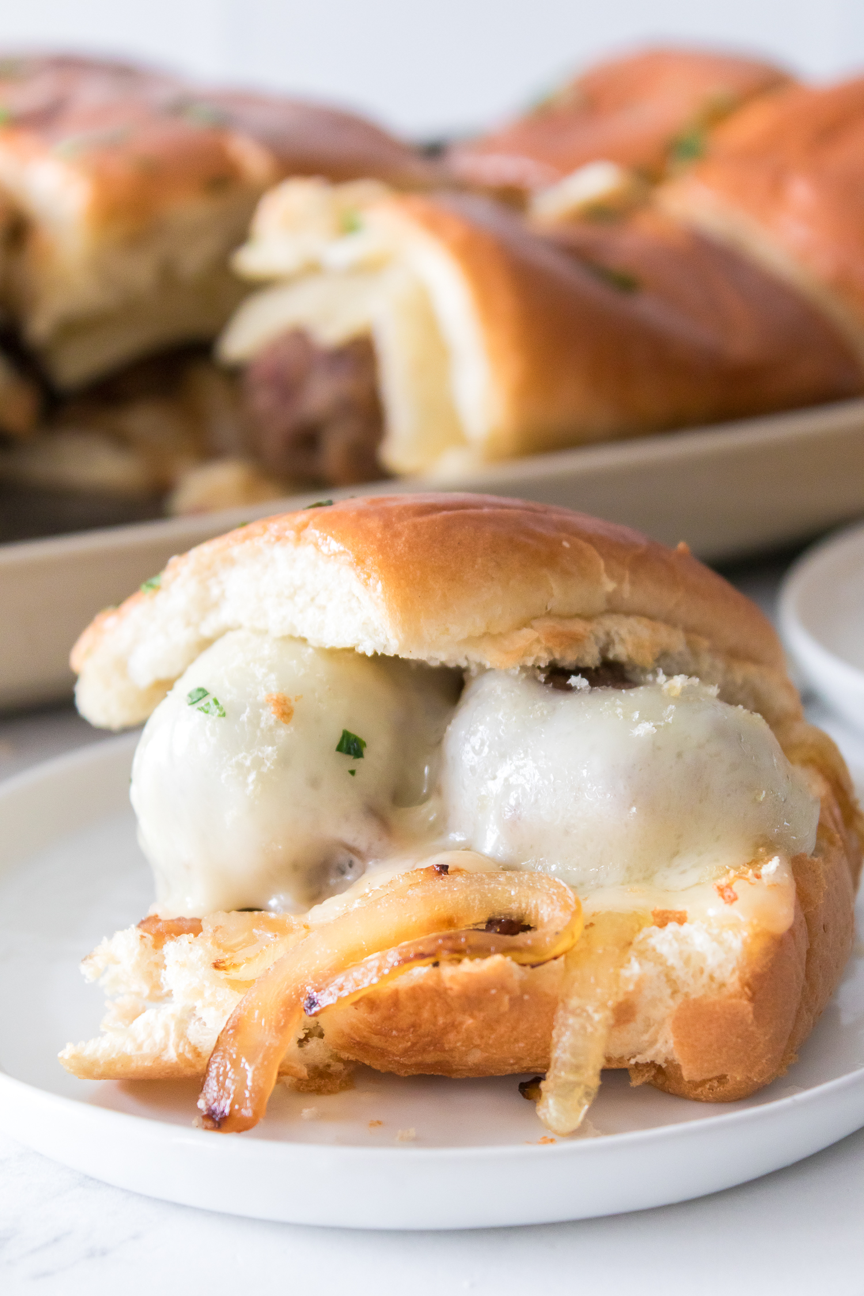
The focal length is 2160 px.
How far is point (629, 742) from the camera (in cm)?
25.8
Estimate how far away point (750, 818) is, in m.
0.260
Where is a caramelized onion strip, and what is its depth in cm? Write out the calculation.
Position in the image: (351, 946)
Edge pixels: (199, 1099), (543, 874)
Span in the image = √((543 - 199)² + (1099 - 874)²) = 411 px
Real span ≈ 4.7 cm
Distance = focal length × real span / span in the image = 2160 × 4.7 / 411 = 24.7 cm
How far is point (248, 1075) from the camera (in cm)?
23.9
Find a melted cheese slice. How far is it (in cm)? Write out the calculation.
Position in the image: (621, 783)
Edge pixels: (444, 762), (818, 806)
Span in the image = √((818 - 444)² + (806 - 762)²) = 377 px
Real span ≈ 4.5 cm
Distance = focal length × real span / span in the image = 2160 × 4.5 / 377 = 25.8 cm
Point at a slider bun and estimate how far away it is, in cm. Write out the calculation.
Position in the image: (439, 603)
Edge pixels: (87, 629), (750, 603)
Span in the image = √((750 - 87)² + (629 - 603)²) = 664 px
Real span ≈ 8.4 cm
Distance = focal length × real span / span in the image = 2160 × 8.4 / 664 = 27.3 cm
